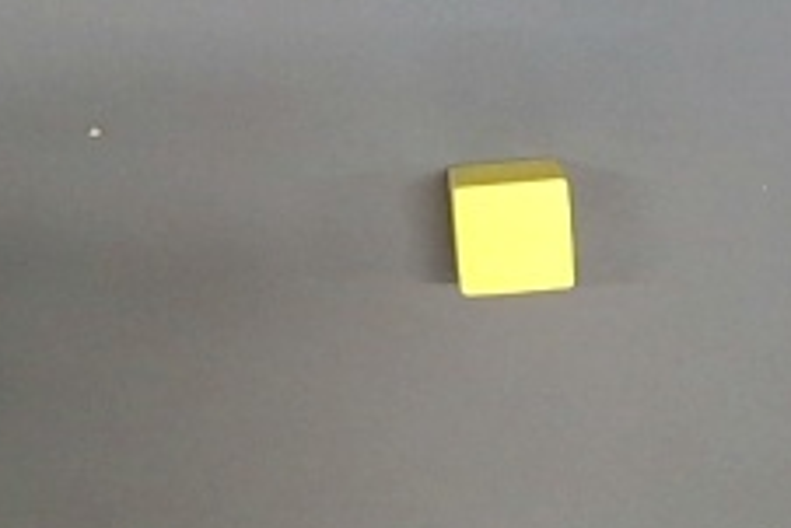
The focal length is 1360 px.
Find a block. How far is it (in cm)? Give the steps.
Location: (512, 236)
Opposite edges: (449, 233), (574, 224)
Size in pixels = √((574 − 449)² + (233 − 224)²) = 125 px
Real size ≈ 5.4 cm
Depth = focal length × real size / size in pixels = 1360 × 5.4 / 125 = 58.8 cm
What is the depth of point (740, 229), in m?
0.63
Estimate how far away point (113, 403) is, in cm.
64.5
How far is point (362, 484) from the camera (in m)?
0.65
